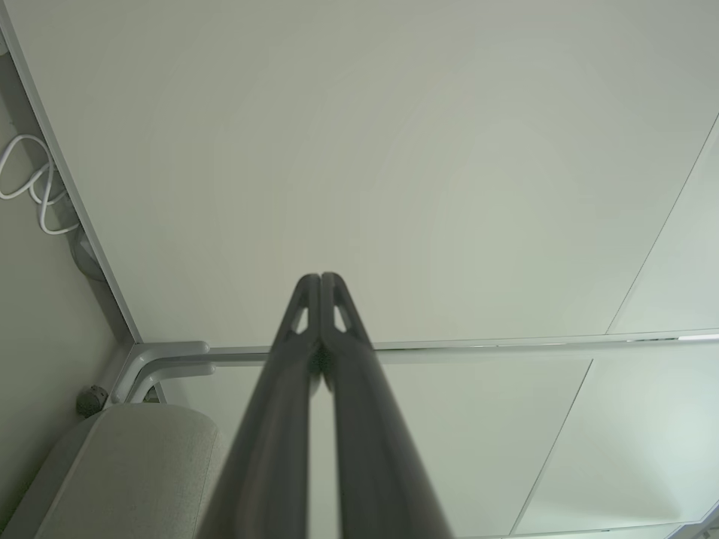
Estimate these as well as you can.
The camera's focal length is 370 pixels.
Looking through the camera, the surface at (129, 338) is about 96 cm away.
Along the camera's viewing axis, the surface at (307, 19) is 54 cm out.
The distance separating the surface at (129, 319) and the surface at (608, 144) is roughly 107 cm.
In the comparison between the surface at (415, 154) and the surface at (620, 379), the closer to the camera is the surface at (415, 154).
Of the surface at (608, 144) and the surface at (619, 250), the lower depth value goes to the surface at (608, 144).
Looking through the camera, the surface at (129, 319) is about 84 cm away.
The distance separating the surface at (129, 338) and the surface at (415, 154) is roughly 87 cm.
